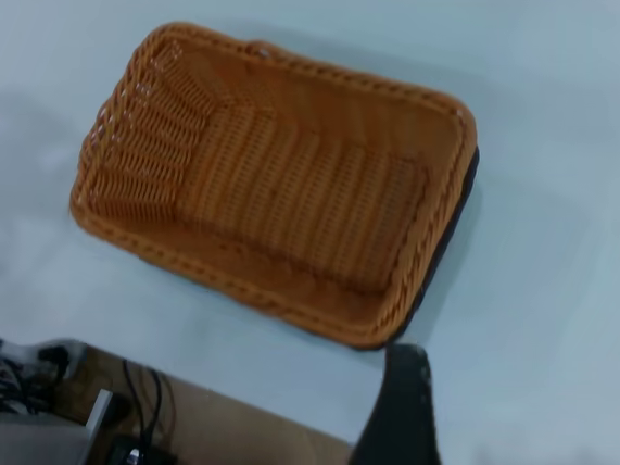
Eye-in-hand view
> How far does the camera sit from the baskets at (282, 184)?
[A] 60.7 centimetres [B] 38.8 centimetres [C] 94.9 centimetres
[A] 60.7 centimetres
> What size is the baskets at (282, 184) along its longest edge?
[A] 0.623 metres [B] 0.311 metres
[B] 0.311 metres
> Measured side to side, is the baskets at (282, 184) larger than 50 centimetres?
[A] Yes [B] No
[B] No
